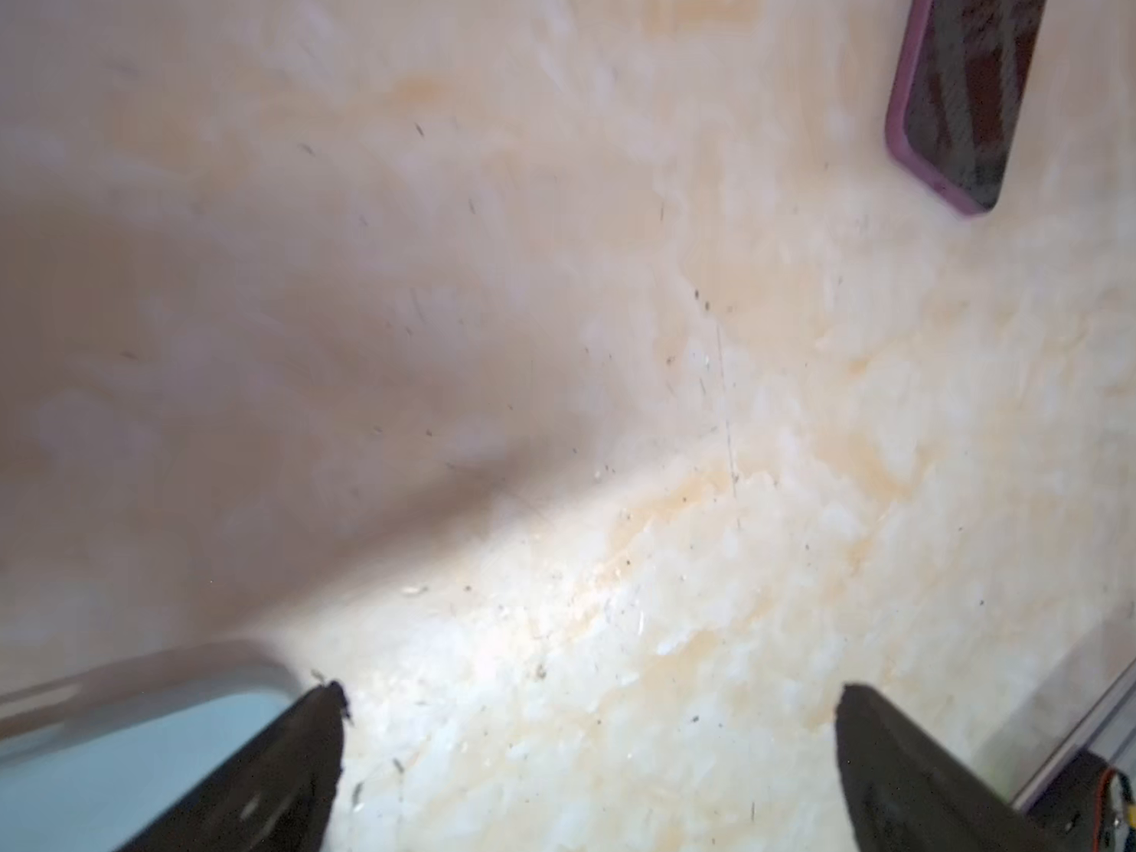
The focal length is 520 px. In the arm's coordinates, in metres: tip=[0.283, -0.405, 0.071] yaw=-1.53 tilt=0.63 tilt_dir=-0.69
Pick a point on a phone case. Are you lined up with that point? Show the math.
Phone case: at (897, 143)
Where the gripper would land if lowered straight down: (494, 612)
Gap right in the picture ~ 0.160 m
Gap up in the picture ~ 0.154 m
Picture right, in the arm's axes = (cos(yaw), sin(yaw)) = (cos(-1.53), sin(-1.53)) = (0.041, -0.999)
Picture up, in the arm's axes = (-sin(yaw), cos(yaw)) = (0.999, 0.041)
Move = gap right * picture right + gap up * picture up = 0.160 * (0.041, -0.999) + 0.154 * (0.999, 0.041) = (0.160, -0.154) m
Goal = tip + move = (0.283, -0.405) + (0.160, -0.154) = (0.443, -0.559) m
Distance to move = sqrt(0.160**2 + (-0.154)**2) = 0.222 m
Lined up (within 0.02 m)? 0.222 >= 0.02, so no
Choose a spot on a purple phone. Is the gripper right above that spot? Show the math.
Purple phone: at (974, 24)
Where the gripper would land if lowered straight down: (494, 612)
Gap right in the picture ~ 0.196 m
Gap up in the picture ~ 0.203 m
Picture right, in the arm's axes = (cos(yaw), sin(yaw)) = (cos(-1.53), sin(-1.53)) = (0.041, -0.999)
Picture up, in the arm's axes = (-sin(yaw), cos(yaw)) = (0.999, 0.041)
Move = gap right * picture right + gap up * picture up = 0.196 * (0.041, -0.999) + 0.203 * (0.999, 0.041) = (0.211, -0.187) m
Goal = tip + move = (0.283, -0.405) + (0.211, -0.187) = (0.494, -0.592) m
Distance to move = sqrt(0.211**2 + (-0.187)**2) = 0.282 m
Lined up (within 0.02 m)? 0.282 >= 0.02, so no
